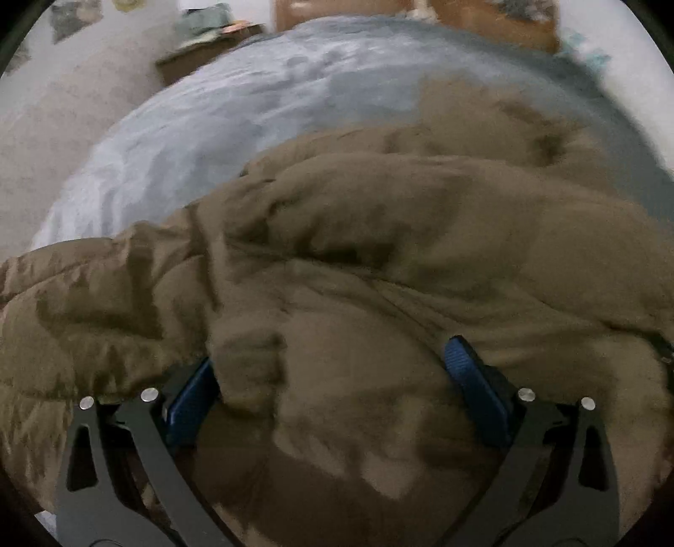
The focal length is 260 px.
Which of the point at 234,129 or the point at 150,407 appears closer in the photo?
the point at 150,407

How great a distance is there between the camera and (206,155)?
30.7 cm

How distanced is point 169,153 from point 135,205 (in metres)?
0.104

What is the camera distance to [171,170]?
0.306 meters

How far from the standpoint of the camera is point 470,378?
0.276ft

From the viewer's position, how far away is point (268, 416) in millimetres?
88

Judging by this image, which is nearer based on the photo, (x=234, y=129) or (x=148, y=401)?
(x=148, y=401)

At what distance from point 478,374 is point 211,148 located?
0.389m

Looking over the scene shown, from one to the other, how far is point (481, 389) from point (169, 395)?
10.9 centimetres

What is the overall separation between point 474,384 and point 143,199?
0.416 metres

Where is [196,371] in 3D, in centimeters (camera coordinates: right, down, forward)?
(-5.2, 3.8, 8.3)

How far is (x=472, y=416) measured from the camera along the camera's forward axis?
0.076m

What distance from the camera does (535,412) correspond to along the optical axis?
0.053 m

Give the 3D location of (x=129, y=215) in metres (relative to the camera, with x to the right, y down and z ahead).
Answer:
(-0.297, -0.079, 0.282)

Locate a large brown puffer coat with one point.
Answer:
(379,235)

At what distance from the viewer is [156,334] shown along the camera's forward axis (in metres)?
0.122

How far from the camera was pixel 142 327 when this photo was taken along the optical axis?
120 mm

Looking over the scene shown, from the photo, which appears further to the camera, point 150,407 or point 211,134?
point 211,134
